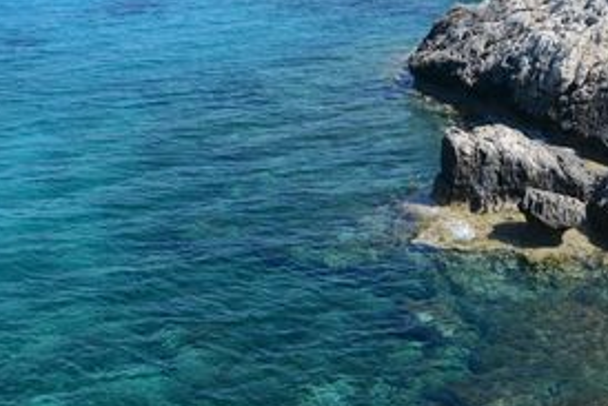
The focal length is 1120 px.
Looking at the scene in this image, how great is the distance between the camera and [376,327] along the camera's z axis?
29.4 meters

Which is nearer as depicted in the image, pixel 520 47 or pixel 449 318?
pixel 449 318

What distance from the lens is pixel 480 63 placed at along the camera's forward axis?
49.0m

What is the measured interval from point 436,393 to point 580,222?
10.9m

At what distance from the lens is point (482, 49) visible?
49822 mm

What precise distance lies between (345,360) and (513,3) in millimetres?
32006

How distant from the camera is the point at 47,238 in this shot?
34.3m

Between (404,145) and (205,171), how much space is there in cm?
829

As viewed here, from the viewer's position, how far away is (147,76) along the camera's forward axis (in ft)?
172

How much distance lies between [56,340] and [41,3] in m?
43.9

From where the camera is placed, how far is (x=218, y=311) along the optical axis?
30222 mm

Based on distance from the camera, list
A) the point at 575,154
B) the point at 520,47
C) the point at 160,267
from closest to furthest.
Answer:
the point at 160,267 → the point at 575,154 → the point at 520,47

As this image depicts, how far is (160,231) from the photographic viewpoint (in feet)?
115

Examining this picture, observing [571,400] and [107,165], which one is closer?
[571,400]

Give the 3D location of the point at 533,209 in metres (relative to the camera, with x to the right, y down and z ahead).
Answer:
(7.08, 0.20, 34.35)

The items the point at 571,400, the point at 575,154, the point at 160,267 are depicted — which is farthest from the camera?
the point at 575,154

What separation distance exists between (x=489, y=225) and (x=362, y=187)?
5.40m

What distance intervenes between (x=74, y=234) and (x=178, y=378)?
30.4 feet

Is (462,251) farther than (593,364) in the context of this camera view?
Yes

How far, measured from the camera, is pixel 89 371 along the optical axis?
27.3m

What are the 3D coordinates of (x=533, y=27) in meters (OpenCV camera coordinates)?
(10.21, -7.78, 48.95)

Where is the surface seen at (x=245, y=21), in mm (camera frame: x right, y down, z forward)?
(-3434, -10612, 64581)

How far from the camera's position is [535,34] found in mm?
46846
